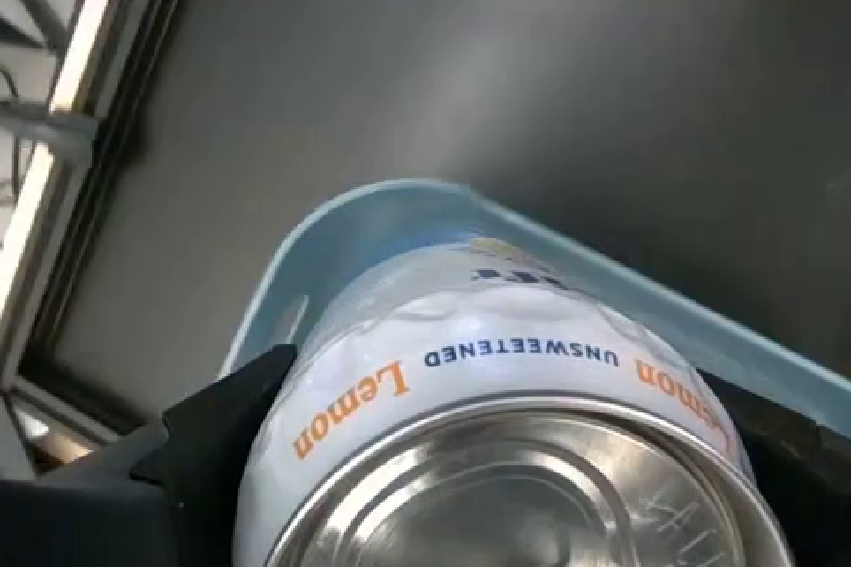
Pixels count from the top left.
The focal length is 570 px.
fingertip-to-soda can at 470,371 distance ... 0.047 m
